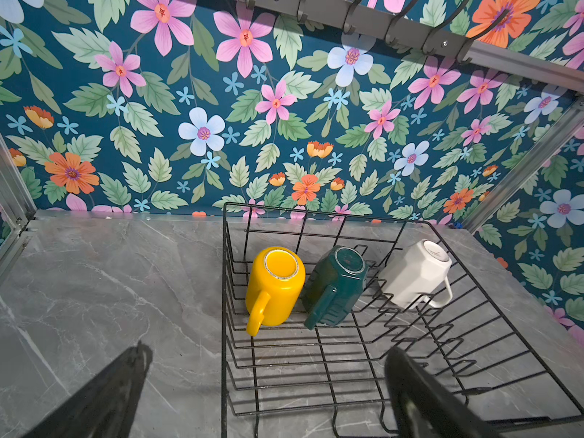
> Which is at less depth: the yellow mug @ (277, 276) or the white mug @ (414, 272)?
The yellow mug.
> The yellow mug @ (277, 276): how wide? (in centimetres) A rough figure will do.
Around 7cm.
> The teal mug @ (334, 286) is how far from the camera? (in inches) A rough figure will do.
Around 14in.
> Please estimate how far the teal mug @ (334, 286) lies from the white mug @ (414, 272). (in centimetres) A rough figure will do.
Around 17cm.
